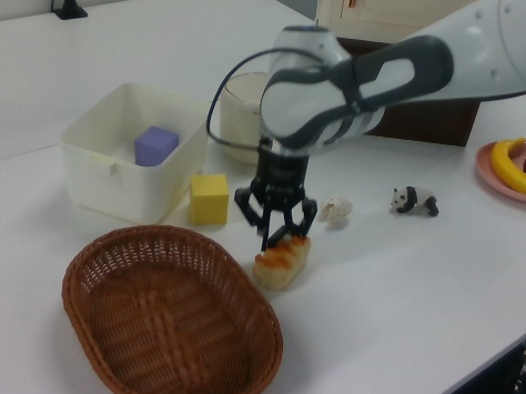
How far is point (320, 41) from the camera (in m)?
0.888
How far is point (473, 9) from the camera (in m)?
0.692
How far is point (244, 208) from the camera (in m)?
1.021
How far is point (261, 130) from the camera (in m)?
0.964
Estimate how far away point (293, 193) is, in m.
1.008
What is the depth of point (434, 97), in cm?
71.2
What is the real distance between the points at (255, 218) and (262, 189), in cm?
5.6
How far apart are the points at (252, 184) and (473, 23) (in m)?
0.438
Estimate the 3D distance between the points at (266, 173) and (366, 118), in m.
0.187
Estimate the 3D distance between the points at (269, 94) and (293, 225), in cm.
28.3
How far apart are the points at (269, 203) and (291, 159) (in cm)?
8.2
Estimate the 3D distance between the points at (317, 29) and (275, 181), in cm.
22.4
